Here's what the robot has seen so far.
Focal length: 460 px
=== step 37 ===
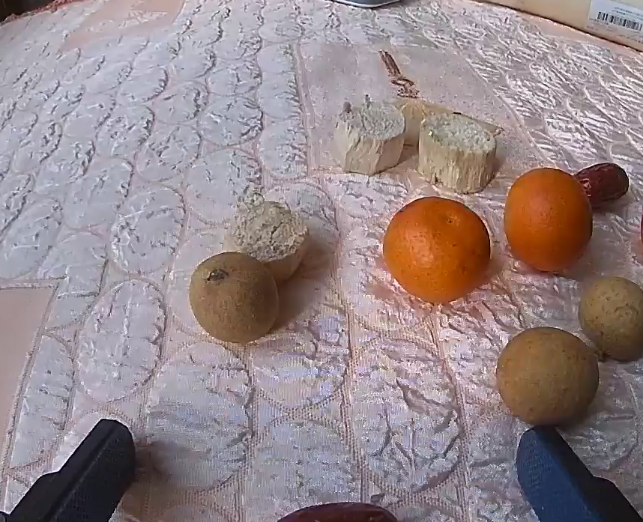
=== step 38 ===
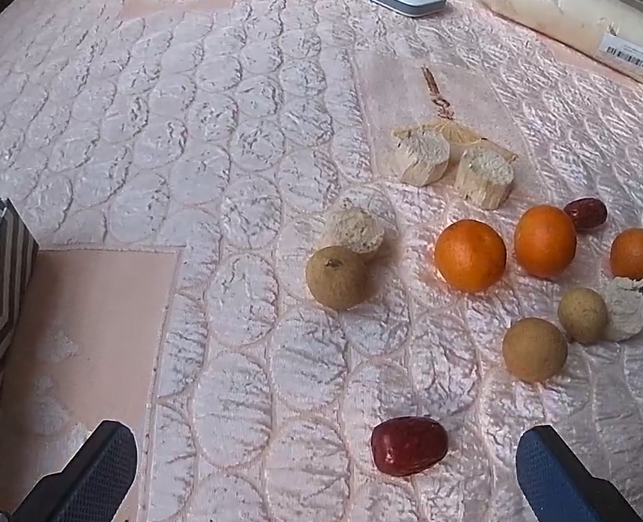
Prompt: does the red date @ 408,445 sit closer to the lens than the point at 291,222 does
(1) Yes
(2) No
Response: 1

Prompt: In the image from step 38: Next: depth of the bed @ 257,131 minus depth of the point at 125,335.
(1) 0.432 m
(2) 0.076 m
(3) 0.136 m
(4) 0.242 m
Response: 2

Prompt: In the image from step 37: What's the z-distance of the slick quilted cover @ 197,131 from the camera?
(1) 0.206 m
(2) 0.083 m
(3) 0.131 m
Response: 1

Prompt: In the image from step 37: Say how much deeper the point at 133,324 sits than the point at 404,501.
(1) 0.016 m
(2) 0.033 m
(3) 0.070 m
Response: 2

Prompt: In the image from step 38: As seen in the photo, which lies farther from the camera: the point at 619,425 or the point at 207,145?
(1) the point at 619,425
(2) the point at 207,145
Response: 2

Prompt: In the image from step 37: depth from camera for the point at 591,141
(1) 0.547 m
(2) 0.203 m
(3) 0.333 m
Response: 2

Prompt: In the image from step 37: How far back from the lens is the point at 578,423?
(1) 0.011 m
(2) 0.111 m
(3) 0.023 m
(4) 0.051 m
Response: 2

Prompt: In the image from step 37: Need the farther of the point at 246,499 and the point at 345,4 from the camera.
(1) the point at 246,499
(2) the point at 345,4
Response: 2

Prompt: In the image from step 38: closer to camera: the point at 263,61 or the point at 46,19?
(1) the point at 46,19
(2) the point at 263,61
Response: 2

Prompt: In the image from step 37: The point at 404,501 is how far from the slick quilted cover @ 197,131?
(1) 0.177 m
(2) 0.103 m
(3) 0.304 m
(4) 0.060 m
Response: 1

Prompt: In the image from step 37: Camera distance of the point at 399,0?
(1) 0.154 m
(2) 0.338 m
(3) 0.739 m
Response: 2

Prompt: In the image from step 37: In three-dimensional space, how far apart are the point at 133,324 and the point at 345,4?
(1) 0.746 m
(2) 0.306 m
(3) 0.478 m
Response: 2

